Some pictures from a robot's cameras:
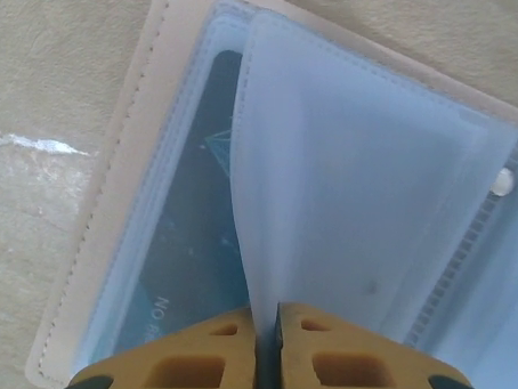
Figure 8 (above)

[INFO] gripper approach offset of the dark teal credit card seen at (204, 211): 1.6 centimeters
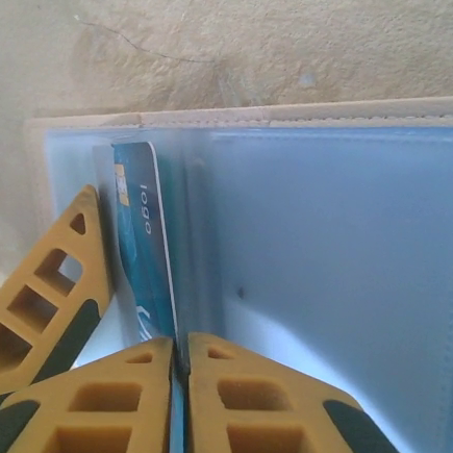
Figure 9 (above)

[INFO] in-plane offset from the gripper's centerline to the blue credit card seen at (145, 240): left 0.9 centimeters, then up 2.0 centimeters
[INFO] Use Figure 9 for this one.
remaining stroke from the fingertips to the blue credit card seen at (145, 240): 1.7 centimeters
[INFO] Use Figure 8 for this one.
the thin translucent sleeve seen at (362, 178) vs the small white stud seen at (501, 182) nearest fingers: the thin translucent sleeve
